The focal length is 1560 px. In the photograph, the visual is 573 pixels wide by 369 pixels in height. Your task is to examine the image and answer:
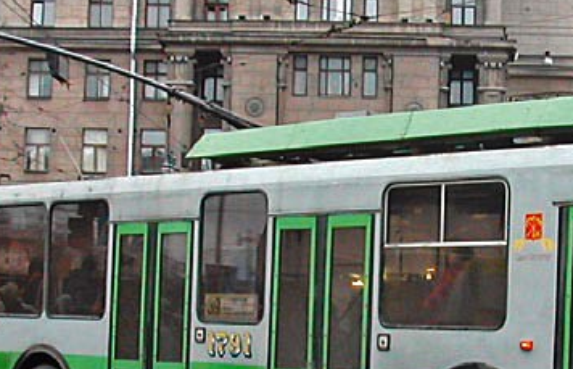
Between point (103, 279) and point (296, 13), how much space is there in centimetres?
4724

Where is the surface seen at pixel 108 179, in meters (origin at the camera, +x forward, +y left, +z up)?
(16.09, 1.82, 0.05)

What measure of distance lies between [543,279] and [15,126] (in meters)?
55.7

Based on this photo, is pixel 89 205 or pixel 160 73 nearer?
pixel 89 205

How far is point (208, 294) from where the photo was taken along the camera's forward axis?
14596 millimetres

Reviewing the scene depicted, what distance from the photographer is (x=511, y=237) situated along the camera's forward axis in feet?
39.2

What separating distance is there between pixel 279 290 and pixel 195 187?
1.64 metres

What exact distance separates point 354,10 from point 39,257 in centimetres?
4580

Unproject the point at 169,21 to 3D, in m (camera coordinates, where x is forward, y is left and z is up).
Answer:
(64.42, 4.80, 6.70)

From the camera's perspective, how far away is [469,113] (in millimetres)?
12946

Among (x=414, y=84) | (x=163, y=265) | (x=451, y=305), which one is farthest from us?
(x=414, y=84)

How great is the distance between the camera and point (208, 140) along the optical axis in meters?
15.5

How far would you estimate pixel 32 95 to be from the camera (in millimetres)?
66287

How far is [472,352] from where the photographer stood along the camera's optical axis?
12.1m

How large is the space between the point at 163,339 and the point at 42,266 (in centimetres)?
221

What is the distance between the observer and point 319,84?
6153cm

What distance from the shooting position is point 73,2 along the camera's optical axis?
65.8m

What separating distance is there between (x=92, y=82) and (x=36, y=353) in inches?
1960

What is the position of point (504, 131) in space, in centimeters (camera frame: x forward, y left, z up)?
(1249, -176, 43)

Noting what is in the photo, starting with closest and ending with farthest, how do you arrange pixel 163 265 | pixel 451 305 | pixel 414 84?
pixel 451 305 → pixel 163 265 → pixel 414 84

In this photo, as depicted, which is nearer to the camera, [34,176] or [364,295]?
[364,295]

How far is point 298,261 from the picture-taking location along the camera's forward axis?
13.6 meters

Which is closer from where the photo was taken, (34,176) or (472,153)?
(472,153)
